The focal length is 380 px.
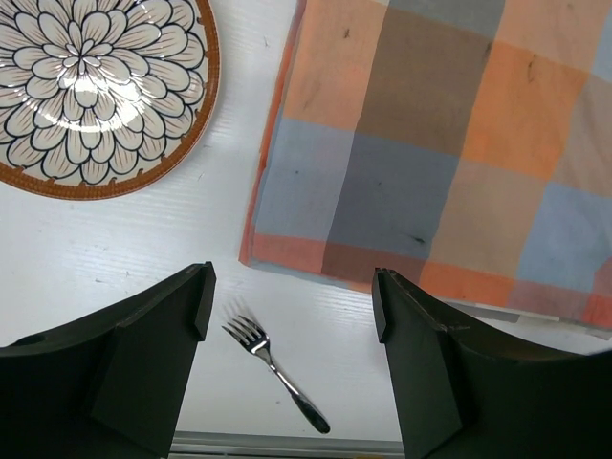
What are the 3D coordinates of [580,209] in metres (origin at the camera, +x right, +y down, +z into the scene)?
(0.282, -0.024, 0.382)

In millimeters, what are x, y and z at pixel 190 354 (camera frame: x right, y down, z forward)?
(-40, 42, 131)

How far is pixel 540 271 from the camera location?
1.298 feet

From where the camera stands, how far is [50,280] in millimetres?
326

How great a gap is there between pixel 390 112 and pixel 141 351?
11.49 inches

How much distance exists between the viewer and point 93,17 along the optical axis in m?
0.270

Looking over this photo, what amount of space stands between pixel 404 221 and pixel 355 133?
0.096 m

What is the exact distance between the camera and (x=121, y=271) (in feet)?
1.096

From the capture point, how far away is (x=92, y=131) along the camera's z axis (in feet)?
0.948

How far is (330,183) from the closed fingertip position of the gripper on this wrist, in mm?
197

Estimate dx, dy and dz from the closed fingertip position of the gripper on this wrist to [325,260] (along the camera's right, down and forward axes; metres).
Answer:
(0.025, 0.009, 0.206)

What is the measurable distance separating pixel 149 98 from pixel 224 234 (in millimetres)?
126

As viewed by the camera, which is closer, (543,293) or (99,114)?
(99,114)

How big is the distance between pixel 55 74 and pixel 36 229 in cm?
12.7

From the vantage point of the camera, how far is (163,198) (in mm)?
321

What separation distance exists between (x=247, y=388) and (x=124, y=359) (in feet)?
1.101

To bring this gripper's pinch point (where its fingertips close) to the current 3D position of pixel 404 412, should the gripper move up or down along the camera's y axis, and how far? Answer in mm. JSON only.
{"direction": "down", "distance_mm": 37}

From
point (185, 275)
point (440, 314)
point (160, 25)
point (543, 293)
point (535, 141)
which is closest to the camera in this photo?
point (440, 314)

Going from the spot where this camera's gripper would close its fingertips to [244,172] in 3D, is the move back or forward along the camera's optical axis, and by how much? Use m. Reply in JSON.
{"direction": "forward", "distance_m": 0.176}

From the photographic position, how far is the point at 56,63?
274mm

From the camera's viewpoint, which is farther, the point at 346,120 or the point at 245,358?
the point at 245,358

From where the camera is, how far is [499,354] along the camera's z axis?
0.067 metres

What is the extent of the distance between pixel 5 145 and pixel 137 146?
9.0 cm

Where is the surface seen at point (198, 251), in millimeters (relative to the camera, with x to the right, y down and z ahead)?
(-97, 17, 340)

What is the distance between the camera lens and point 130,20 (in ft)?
0.900

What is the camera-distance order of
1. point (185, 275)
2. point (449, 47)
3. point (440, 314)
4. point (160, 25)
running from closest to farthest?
point (440, 314) < point (185, 275) < point (160, 25) < point (449, 47)

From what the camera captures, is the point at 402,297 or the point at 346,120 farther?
the point at 346,120
